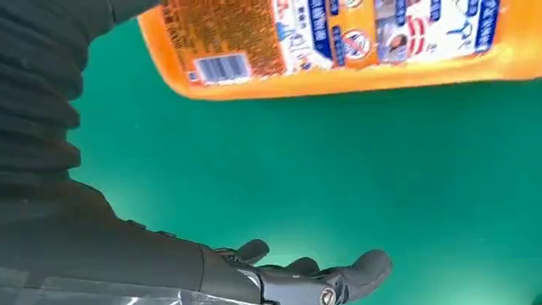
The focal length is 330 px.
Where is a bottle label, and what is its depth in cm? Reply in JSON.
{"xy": [244, 41], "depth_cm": 16.7}
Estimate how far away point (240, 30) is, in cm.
16.4
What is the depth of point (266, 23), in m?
0.16
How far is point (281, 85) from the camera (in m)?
0.18
